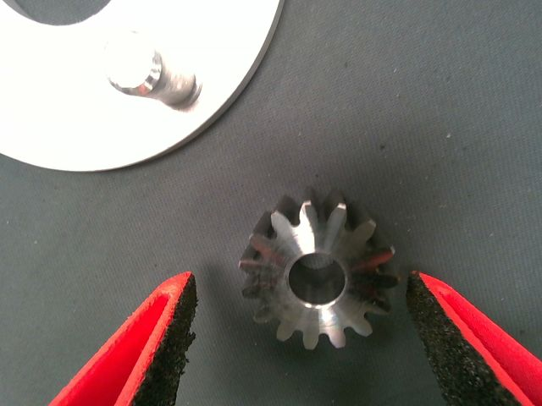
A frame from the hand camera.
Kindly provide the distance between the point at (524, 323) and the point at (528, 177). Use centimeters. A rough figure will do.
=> 5 centimeters or so.
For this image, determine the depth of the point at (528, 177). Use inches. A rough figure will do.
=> Depth: 4 inches.
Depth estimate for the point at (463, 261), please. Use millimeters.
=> 106 millimeters or so.
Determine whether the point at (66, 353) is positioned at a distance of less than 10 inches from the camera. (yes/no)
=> Yes
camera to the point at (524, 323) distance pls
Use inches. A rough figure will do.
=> About 4 inches.
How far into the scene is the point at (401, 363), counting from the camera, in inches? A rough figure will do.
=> Somewhere near 5 inches.
